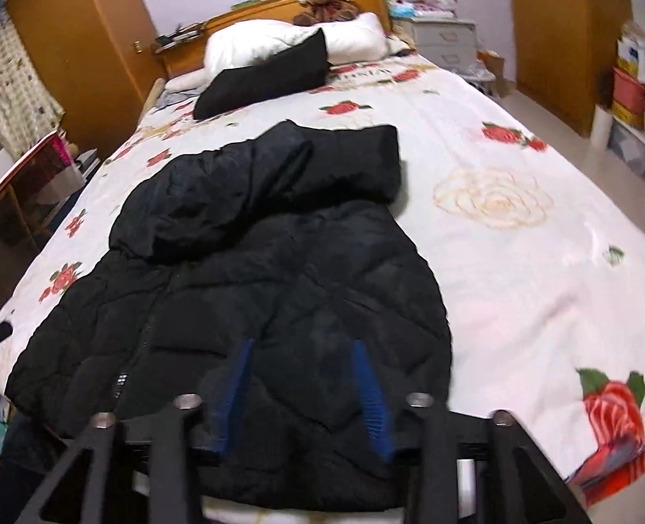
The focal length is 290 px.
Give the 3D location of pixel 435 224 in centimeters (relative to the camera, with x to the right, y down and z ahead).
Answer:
(13.1, -4.4, 32.2)

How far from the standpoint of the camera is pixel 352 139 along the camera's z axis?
1.236 ft

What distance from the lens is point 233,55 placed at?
1.029 meters

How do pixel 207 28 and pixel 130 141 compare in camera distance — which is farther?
pixel 207 28

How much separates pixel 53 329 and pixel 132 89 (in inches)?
61.99

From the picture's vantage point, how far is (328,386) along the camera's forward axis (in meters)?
0.152

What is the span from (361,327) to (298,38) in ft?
4.145

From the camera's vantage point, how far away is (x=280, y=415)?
14.0cm

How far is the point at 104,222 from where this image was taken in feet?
1.938

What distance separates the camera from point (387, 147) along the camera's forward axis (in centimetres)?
37.6

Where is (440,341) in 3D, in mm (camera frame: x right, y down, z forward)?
(73, 48, 166)

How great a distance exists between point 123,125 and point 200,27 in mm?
769

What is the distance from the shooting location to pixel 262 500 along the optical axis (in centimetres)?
11.1

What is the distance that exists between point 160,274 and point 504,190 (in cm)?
46.4

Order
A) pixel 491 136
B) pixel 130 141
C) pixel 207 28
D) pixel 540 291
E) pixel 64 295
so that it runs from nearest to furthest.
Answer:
1. pixel 540 291
2. pixel 64 295
3. pixel 491 136
4. pixel 130 141
5. pixel 207 28

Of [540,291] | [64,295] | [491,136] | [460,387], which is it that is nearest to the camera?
[460,387]

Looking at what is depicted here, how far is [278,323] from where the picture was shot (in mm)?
203

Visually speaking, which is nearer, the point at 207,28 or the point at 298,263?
the point at 298,263

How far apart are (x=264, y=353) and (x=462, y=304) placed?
0.522ft

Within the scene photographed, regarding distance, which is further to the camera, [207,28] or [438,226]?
[207,28]

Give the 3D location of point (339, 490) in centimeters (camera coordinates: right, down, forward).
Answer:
(1.1, 10.9, 11.0)

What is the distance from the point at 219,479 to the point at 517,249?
32.2 cm

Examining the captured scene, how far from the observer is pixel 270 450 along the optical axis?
0.412ft
